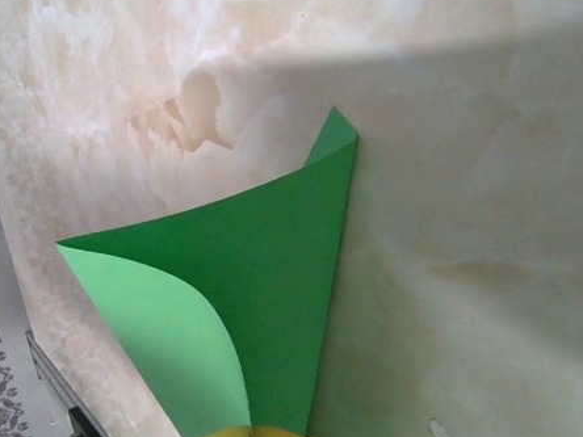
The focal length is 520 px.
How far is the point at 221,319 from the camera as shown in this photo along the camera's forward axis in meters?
0.107

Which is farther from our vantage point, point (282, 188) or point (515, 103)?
point (282, 188)

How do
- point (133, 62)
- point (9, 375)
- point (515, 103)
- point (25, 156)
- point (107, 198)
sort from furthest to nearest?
point (9, 375), point (25, 156), point (107, 198), point (133, 62), point (515, 103)

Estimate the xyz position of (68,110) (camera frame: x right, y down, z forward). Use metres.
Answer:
(-0.127, -0.062, 0.290)

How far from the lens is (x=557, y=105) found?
0.092 metres

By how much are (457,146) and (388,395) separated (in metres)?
0.072

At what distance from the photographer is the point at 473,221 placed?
4.31 inches

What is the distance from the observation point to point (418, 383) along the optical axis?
132 millimetres

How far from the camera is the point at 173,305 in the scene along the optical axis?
0.375 feet

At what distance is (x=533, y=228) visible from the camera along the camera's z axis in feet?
0.328

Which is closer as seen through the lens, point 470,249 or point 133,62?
point 470,249

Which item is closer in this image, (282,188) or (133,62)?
(282,188)

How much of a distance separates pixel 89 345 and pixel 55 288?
0.081m

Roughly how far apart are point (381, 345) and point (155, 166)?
12.9 cm

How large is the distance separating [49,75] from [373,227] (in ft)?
0.837

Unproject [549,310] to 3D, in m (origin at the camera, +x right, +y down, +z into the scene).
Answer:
(0.049, 0.018, 0.101)

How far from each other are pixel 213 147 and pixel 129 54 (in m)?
0.067

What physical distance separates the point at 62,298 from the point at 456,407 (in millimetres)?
406

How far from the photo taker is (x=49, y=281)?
1.531 ft

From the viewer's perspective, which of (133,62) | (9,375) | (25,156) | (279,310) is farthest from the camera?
(9,375)

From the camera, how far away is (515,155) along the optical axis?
0.099 m

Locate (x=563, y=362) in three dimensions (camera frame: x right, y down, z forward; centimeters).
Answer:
(5.2, 2.8, 10.1)

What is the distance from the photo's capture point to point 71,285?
1.310 ft
